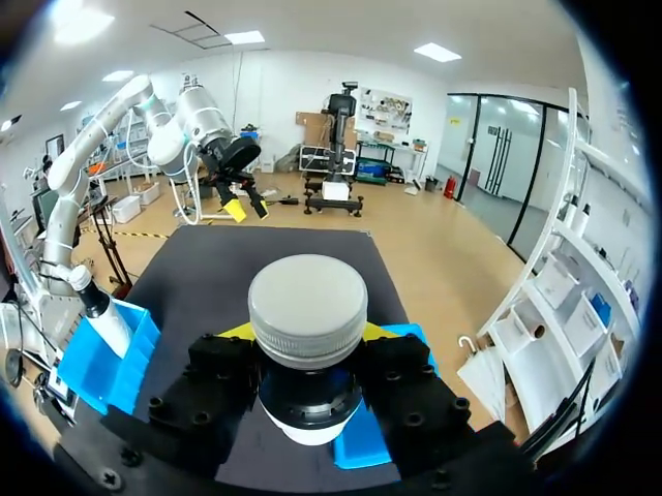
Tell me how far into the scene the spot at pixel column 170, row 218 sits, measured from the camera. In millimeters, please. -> 2107mm.
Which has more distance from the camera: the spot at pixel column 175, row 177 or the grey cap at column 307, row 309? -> The spot at pixel column 175, row 177.
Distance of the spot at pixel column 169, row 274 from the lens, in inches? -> 19in.
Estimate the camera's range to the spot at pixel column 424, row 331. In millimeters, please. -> 1295mm.
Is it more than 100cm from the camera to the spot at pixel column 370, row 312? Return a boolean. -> False
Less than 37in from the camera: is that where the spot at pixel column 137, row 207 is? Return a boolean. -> False
